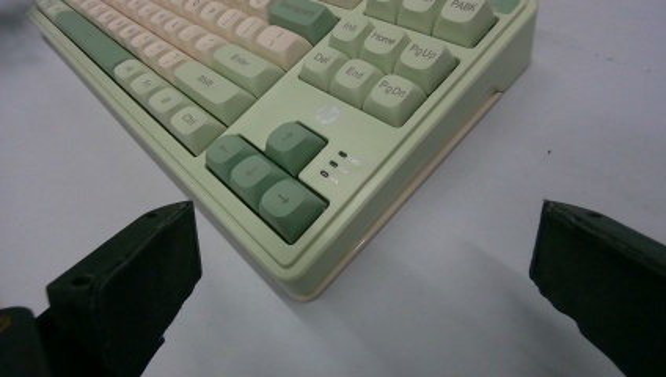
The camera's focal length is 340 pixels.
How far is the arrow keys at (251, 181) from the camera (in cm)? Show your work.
Physical size ≈ 1.6 cm
Opposite edges: (240, 195), (269, 162)
Size in the image = √((269 − 240)² + (195 − 162)²) = 44 px
Depth = focal length × physical size / size in the image = 340 × 1.6 / 44 = 12.4 cm
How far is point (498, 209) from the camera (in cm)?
12.5
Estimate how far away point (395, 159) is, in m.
0.12
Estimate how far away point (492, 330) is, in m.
0.10
